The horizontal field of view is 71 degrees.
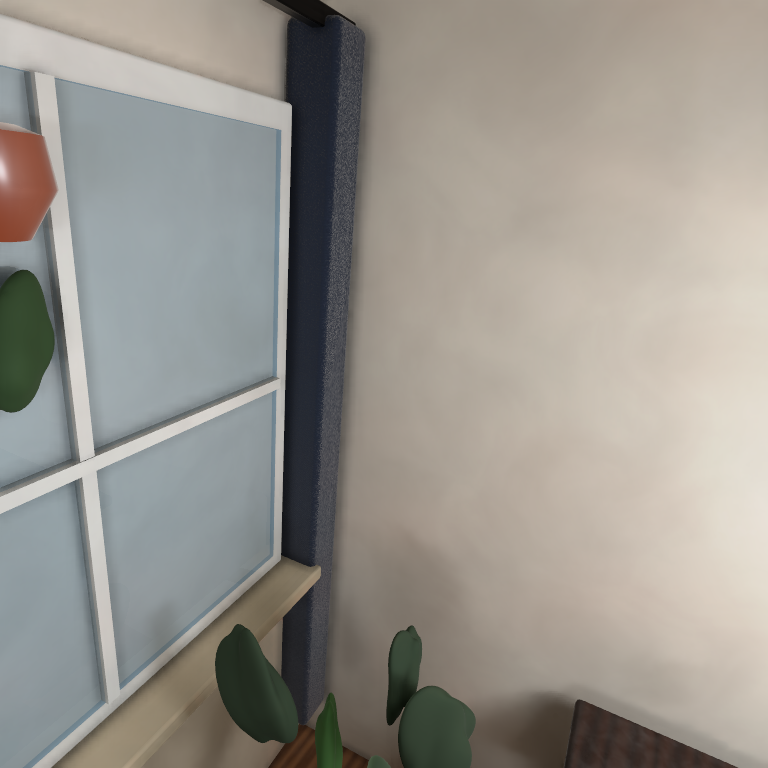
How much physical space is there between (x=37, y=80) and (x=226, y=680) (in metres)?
1.179

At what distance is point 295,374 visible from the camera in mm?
1617

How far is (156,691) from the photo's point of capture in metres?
1.328

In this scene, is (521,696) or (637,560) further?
(521,696)

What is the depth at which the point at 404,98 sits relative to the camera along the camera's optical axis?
1405 millimetres

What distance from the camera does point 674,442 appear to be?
1.338 m

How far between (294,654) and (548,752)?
918 mm

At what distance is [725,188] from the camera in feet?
3.794

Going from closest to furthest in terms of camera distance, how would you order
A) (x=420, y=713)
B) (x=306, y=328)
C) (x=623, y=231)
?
1. (x=420, y=713)
2. (x=623, y=231)
3. (x=306, y=328)

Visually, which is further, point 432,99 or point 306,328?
point 306,328

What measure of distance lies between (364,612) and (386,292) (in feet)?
3.841

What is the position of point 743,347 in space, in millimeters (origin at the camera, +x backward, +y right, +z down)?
(-1220, 817, -83)

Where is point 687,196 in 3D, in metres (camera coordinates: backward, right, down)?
(-1.190, 0.673, -0.416)

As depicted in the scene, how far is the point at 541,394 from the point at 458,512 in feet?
1.547

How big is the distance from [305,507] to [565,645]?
90.4 cm

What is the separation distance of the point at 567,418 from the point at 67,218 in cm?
121.3

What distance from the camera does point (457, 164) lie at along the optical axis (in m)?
1.390

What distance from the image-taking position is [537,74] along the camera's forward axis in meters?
1.256

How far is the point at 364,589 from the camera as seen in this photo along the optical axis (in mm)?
1929

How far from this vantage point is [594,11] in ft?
3.856

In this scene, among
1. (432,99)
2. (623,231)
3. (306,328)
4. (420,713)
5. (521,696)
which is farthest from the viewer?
(521,696)

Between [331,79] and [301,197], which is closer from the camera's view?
[331,79]

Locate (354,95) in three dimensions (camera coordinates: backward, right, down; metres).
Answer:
(-1.405, -0.077, -0.756)
